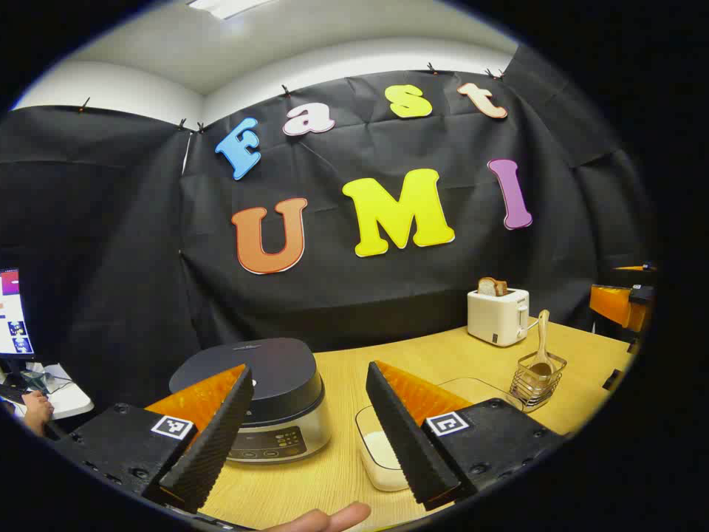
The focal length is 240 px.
- Report the depth value at the white toaster at (498,316).
(A) 0.304m
(B) 0.179m
(C) 0.518m
- C
- Which is closest to the camera between the round rice cooker at (274,399) and the surface at (150,295)?
(A) the round rice cooker at (274,399)
(B) the surface at (150,295)
- A
- distance camera the surface at (280,153)
(A) 0.399m
(B) 0.812m
- B
- Of the pale wood-grain table at (433,351) and the surface at (295,379), which one is farther from the camera?
(A) the surface at (295,379)
(B) the pale wood-grain table at (433,351)
- B
